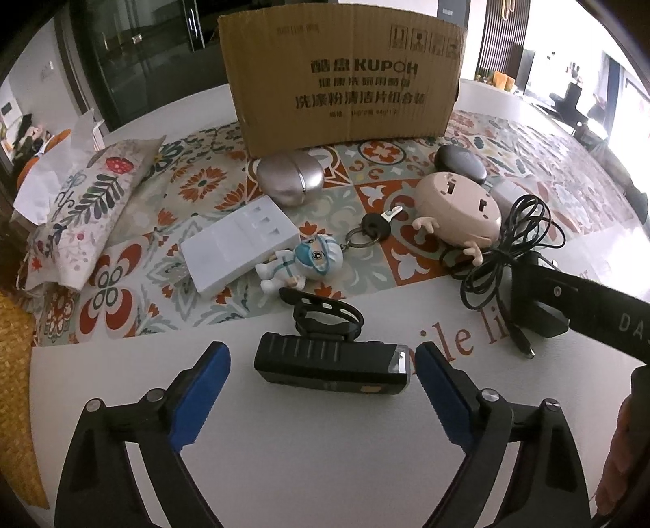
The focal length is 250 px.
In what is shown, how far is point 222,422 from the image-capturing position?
0.114m

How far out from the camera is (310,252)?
13.7cm

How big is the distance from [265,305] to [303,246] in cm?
4.3

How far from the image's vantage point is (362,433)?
0.110m

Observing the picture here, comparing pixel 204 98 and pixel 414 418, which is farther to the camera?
pixel 204 98

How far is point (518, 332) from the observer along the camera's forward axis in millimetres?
122

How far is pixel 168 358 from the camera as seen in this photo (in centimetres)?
13.2

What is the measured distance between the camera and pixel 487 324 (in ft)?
0.445

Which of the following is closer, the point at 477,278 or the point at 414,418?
the point at 414,418

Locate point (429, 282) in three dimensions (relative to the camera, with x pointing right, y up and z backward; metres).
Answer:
(0.070, -0.004, -0.153)

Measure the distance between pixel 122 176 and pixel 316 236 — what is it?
0.232 m

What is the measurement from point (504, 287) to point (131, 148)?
0.396 m

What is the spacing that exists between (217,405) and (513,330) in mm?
188

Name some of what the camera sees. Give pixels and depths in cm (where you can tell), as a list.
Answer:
- floral pouch (81, 203)
- black bike light (331, 364): 10.4 cm
- open cardboard box (341, 81): 16.6 cm
- silver egg-shaped case (291, 177): 17.0 cm
- woven basket (16, 366)
- white flat box (240, 248): 15.2 cm

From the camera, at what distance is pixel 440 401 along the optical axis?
7.9 cm

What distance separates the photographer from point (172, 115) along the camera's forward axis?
35.9 cm

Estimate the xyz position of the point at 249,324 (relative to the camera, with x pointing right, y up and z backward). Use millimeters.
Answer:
(-44, -29, -143)

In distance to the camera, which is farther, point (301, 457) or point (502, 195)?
point (502, 195)
